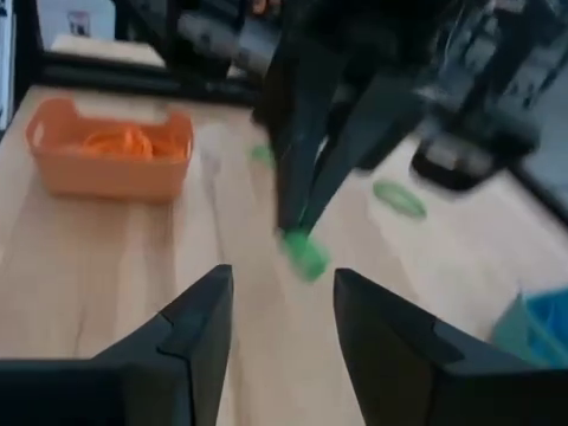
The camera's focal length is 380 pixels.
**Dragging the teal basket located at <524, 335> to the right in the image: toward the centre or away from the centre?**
away from the centre

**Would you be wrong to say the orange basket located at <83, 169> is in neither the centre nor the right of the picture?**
no

